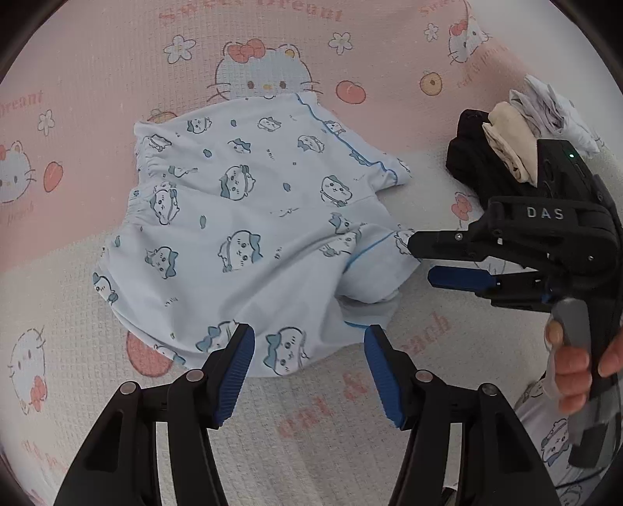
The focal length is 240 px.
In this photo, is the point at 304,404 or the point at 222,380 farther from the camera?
the point at 304,404

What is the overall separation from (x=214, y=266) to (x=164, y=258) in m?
0.053

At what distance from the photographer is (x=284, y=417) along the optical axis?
14.9cm

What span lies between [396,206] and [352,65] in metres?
0.338

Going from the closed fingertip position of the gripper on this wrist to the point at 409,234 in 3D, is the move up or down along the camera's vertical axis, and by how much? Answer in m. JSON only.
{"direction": "up", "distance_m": 0.058}

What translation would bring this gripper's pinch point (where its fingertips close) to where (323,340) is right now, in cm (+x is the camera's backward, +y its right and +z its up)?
(-2.5, 1.0, -1.7)

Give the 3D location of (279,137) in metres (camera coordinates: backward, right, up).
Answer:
(-0.298, -0.041, 0.173)

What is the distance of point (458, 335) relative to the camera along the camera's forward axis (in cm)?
18.8

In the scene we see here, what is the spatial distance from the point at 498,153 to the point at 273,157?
1.009 feet

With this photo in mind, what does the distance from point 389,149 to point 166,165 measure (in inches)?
12.25

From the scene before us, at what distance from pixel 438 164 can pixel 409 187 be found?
0.098m

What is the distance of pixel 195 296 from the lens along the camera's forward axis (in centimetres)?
17.5

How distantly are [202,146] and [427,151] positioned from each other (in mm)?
340

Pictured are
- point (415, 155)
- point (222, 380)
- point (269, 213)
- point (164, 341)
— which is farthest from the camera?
point (415, 155)

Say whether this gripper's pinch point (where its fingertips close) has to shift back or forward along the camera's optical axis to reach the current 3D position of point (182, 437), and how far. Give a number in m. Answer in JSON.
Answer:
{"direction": "back", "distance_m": 0.085}

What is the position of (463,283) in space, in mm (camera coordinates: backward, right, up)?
(-161, 123, -17)

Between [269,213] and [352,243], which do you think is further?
[269,213]

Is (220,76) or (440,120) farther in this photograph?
(440,120)

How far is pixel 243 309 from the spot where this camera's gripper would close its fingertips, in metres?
0.068

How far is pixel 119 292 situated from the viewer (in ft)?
0.538

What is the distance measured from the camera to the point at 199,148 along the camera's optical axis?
262 mm

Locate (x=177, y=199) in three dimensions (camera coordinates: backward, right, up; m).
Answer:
(-0.221, -0.139, 0.067)

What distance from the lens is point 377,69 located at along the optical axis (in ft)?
1.181

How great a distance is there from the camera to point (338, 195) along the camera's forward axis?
0.822 feet

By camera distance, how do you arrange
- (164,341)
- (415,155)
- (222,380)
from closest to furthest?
(222,380) → (164,341) → (415,155)

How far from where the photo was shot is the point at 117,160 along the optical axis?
265 mm

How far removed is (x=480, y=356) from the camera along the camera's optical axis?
0.177 meters
